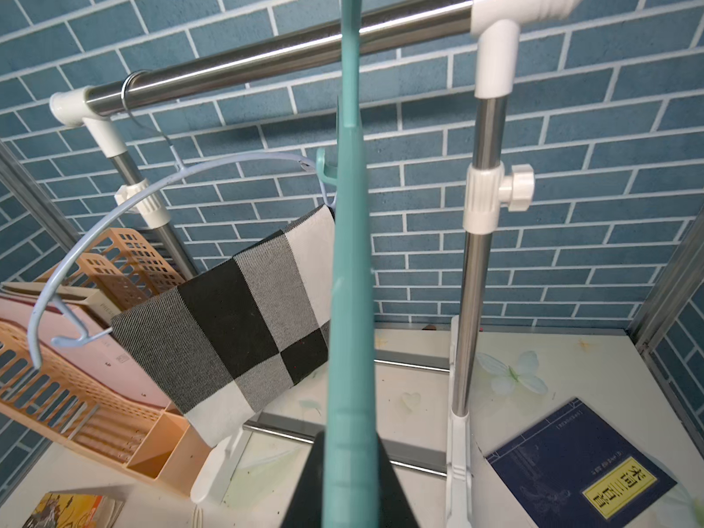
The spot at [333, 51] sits 212 mm from the camera.
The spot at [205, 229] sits 618 mm from the camera.
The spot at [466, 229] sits 264 mm from the camera.
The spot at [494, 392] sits 524 mm from the camera.
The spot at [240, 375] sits 425 mm from the camera.
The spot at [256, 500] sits 447 mm from the camera.
